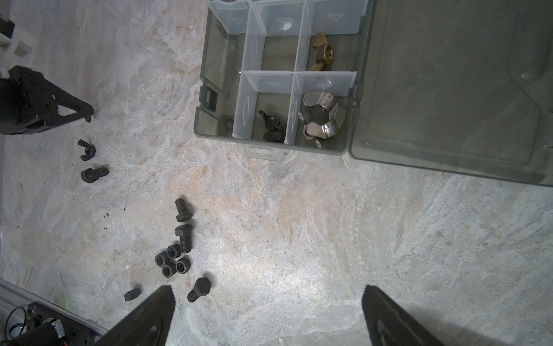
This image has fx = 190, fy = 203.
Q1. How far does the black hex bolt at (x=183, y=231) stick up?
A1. Roughly 2.5cm.

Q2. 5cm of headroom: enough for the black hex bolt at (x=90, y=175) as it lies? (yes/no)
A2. Yes.

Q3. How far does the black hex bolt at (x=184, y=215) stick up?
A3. Roughly 2.2cm.

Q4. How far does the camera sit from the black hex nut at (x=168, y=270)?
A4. Roughly 34.2cm.

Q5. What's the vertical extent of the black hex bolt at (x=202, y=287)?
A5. Roughly 2.4cm.

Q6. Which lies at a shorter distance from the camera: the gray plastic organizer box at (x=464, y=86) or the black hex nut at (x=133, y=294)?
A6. The gray plastic organizer box.

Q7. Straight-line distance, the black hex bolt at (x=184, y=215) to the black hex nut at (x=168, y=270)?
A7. Roughly 10.8cm.

